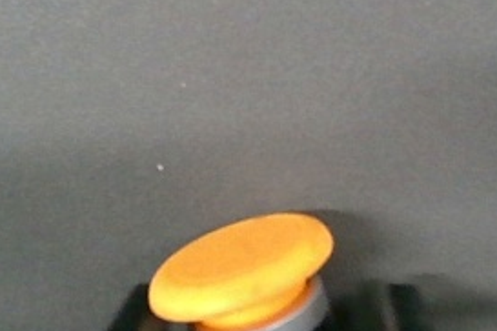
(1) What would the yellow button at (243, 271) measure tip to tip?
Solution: The estimated length of the yellow button at (243, 271) is 3.7 cm.
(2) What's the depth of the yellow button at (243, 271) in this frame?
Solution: Measured from the camera, the yellow button at (243, 271) is 13.8 cm away.
